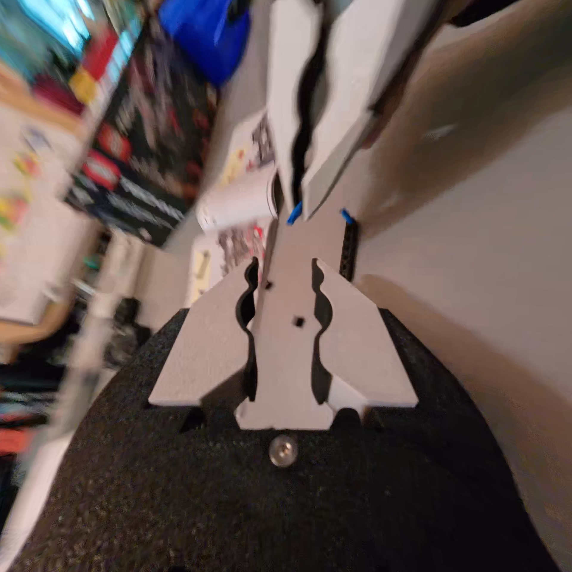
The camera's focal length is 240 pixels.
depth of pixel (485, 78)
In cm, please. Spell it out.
seventeen centimetres
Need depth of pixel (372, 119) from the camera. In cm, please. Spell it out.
twelve centimetres
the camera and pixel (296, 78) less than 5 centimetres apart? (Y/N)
N
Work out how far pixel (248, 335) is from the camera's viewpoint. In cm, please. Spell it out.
eight centimetres
